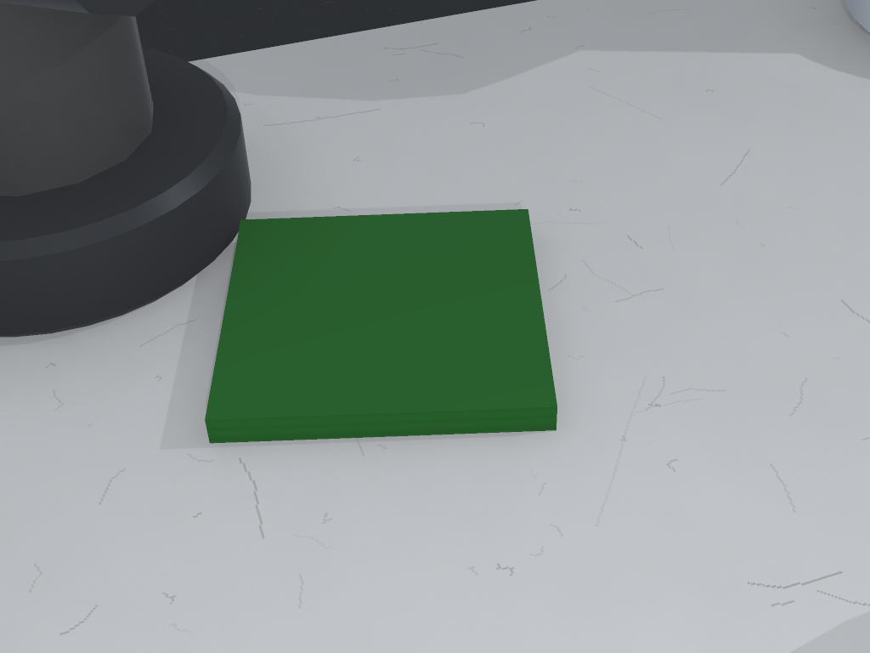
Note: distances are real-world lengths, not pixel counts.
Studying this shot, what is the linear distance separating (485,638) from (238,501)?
0.250 ft

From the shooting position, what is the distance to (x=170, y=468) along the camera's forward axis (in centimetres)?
31.9

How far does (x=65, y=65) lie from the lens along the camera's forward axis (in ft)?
1.129

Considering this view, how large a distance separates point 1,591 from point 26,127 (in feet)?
0.447

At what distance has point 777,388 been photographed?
13.24 inches

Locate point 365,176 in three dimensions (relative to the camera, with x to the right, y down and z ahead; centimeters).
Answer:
(-2.5, -5.4, 42.8)

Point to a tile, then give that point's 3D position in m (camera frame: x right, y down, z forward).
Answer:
[382, 329], at (-0.015, 0.001, 0.348)

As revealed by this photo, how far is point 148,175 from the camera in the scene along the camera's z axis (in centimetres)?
36.7

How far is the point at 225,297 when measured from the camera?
37.6cm

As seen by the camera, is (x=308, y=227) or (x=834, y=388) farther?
(x=308, y=227)

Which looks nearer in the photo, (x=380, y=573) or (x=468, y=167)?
(x=380, y=573)

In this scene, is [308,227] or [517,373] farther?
[308,227]

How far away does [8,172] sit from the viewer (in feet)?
1.164

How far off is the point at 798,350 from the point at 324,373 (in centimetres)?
13.8

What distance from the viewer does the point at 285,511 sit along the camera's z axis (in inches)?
12.06

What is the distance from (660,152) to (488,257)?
9.9 centimetres

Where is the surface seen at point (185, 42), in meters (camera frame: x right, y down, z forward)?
(-0.416, -0.474, 1.998)

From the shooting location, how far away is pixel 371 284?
36.4cm
